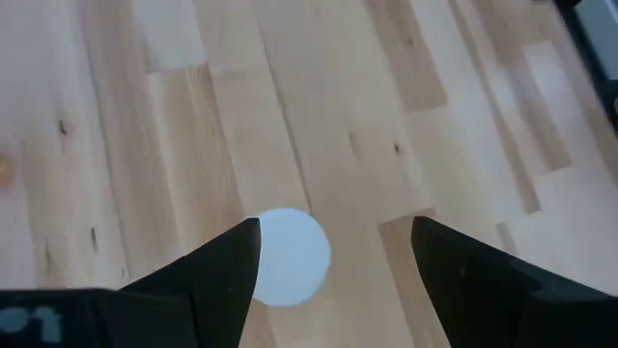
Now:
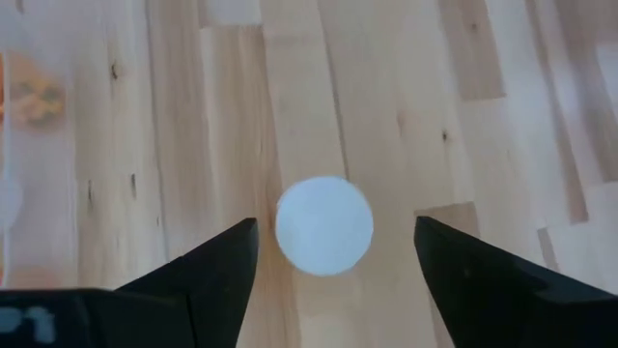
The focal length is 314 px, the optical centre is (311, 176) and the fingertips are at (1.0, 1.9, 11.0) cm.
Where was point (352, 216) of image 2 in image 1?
[308, 244]
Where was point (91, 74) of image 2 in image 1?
[38, 133]
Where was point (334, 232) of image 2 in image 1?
[292, 263]
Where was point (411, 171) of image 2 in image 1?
[370, 186]
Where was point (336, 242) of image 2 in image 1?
[294, 272]
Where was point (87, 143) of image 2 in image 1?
[40, 203]
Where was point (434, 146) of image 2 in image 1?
[388, 159]
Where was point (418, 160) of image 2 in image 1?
[375, 175]
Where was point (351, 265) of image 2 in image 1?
[310, 294]
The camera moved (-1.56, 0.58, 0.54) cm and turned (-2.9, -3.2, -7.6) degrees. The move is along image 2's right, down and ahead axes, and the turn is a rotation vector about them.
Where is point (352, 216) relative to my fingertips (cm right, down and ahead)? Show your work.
In image 1: (308, 244)
Lens distortion: small
Corrected for the turn = (308, 244) rotated by (2.9, 3.2, 7.6) degrees = (318, 228)
Shift in x = 318 - 352 = -34 px
Pixels from centre = 318 - 311 = 7 px
Depth = (focal length * move right - pixels from centre * move ahead) / shift = (314 * (-1.56) - 7 * 0.54) / (-34) = (-489.84 - 3.78) / (-34) = -493.62 / (-34) = 14.5 cm
Right of the camera = (x - centre x) * depth / focal length = (352 - 311) * 14.5 / 314 = 1.9 cm
Down from the camera = (y - centre y) * depth / focal length = (216 - 176) * 14.5 / 314 = 1.8 cm
From the fingertips = (right, down, depth) - fingertips = (1.9, 1.8, 14.5) - (1.0, 1.9, 11.0) = (0.9, -0.1, 3.5) cm
Would the fingertips close on that exact spot? no
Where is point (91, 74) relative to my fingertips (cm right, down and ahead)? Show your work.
In image 1: (38, 133)
Lens distortion: small
Corrected for the turn = (38, 133) rotated by (2.9, 3.2, 7.6) degrees = (73, 85)
Shift in x = 73 - 91 = -18 px
Pixels from centre = 73 - 311 = -238 px
Depth = (focal length * move right - pixels from centre * move ahead) / shift = (314 * (-1.56) - (-238) * 0.54) / (-18) = (-489.84 - (-128.52)) / (-18) = -361.32 / (-18) = 20.1 cm
Right of the camera ~ -14.3 cm
Down from the camera ~ -6.6 cm
From the fingertips = (right, down, depth) - fingertips = (-14.3, -6.6, 20.1) - (1.0, 1.9, 11.0) = (-15.3, -8.5, 9.1) cm
Would the fingertips close on that exact spot? no
